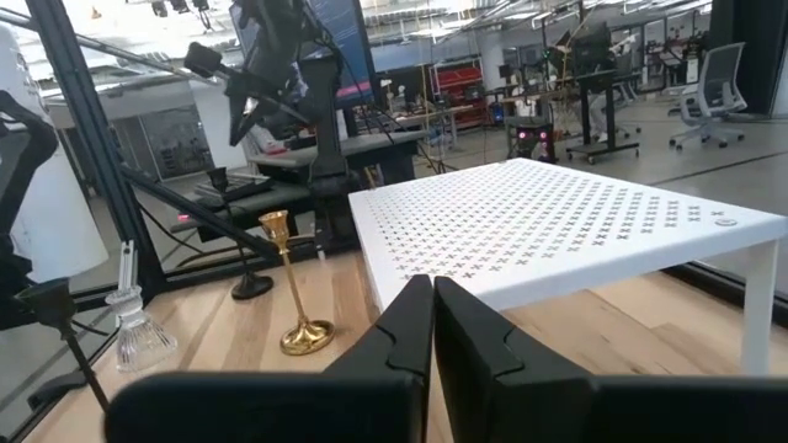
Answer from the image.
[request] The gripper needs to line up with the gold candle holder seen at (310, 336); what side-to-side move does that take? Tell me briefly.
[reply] 111 millimeters left, more or less.
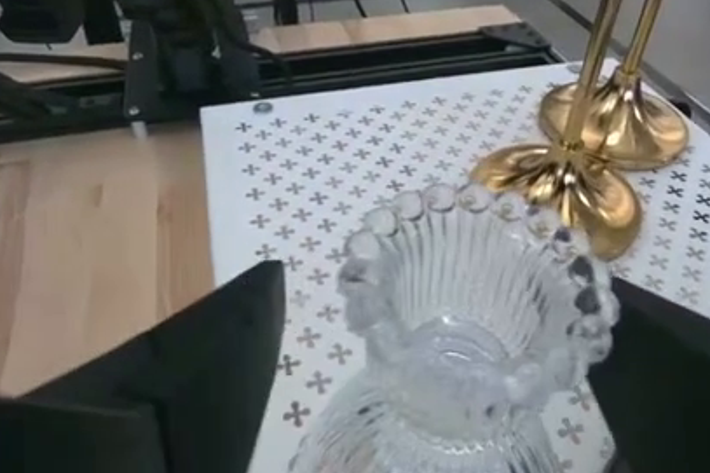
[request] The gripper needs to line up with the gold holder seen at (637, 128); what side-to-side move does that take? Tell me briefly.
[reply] 104 millimeters right, more or less.
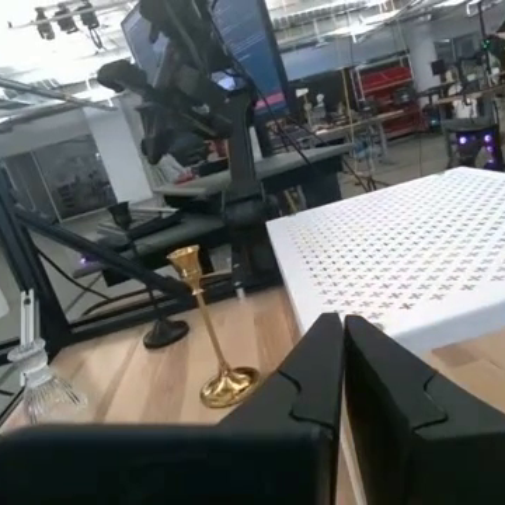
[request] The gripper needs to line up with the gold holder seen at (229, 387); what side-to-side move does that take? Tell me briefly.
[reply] 85 millimeters left, more or less.
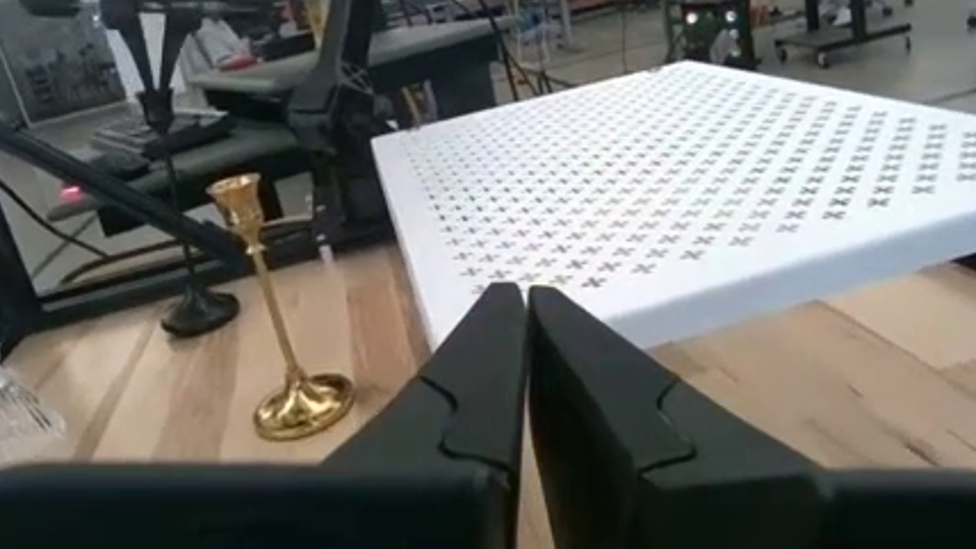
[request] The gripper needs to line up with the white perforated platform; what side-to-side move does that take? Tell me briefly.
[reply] 81 millimeters right, more or less.
